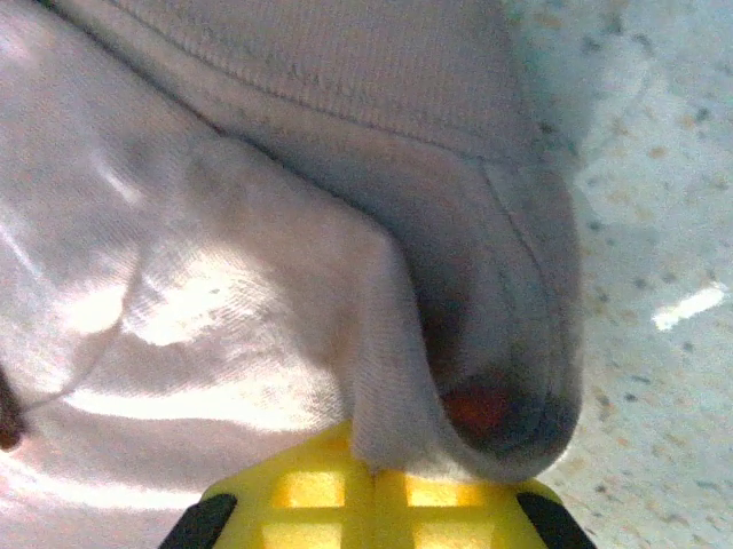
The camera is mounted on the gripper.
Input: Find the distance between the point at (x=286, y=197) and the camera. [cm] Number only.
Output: 7
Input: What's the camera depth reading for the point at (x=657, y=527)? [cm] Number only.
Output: 9
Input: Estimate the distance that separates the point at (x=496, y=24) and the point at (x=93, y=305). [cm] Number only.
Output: 8
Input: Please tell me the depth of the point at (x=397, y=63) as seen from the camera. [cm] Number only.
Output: 6
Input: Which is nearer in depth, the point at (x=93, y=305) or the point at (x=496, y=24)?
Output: point at (x=496, y=24)
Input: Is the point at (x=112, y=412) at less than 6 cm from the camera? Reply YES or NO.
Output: NO
